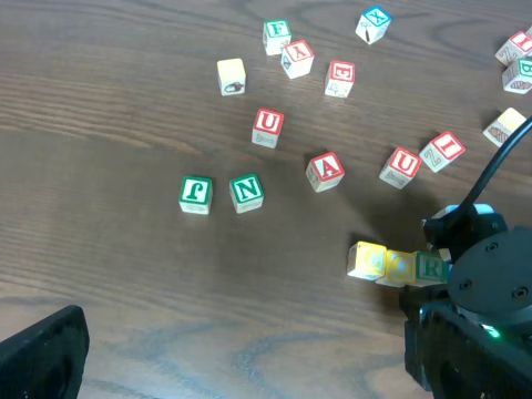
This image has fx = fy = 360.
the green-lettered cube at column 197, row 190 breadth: 3.1 centimeters
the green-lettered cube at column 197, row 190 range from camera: 37.4 centimeters
